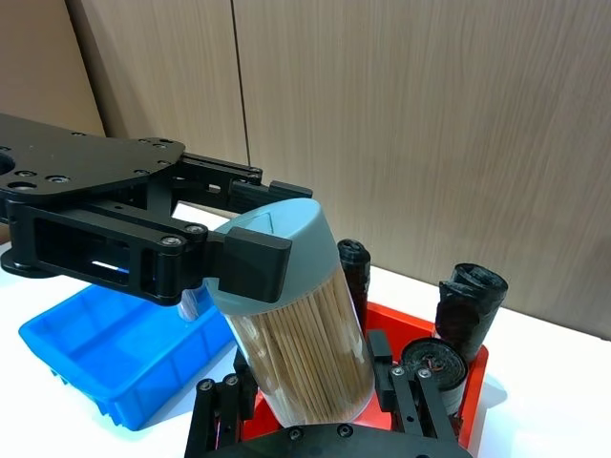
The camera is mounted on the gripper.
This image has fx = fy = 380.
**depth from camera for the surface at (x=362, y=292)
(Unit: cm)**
38.6 cm

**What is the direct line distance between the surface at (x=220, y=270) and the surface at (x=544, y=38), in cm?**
43.2 cm

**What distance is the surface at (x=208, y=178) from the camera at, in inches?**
6.6 in

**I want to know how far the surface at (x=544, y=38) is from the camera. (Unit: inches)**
14.8 in

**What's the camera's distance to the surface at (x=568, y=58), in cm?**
37.3 cm

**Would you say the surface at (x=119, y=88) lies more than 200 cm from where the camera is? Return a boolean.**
false

